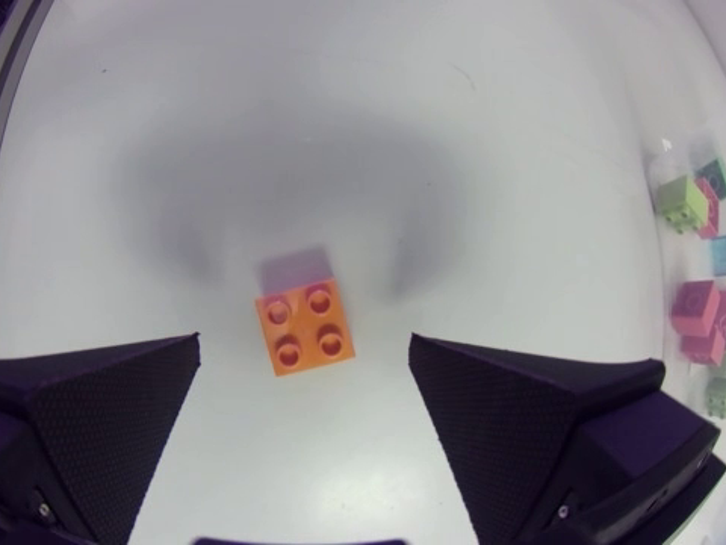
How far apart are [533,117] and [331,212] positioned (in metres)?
0.126

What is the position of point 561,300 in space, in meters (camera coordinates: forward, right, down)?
(0.157, 0.104, 0.015)

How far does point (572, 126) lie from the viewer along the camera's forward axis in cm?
16.4

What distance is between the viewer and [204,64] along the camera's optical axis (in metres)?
0.146

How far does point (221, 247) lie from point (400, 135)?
0.097 metres

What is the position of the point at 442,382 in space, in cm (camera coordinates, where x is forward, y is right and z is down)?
(8.7, 2.2, 2.9)

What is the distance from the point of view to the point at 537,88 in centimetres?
16.3

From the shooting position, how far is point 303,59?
0.150 metres

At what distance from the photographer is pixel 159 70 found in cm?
14.3

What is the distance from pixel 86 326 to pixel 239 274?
0.300 ft

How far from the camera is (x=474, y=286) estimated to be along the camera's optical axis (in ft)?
0.500

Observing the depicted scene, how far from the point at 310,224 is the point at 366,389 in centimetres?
7.6

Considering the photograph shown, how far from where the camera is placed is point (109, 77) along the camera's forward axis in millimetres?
140

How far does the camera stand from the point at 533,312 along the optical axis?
0.508 ft

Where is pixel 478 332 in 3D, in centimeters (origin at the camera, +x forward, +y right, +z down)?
(15.2, 5.4, 2.8)

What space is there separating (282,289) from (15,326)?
6.95 inches

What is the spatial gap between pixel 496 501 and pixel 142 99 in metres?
0.222

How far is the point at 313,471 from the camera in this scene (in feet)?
0.465
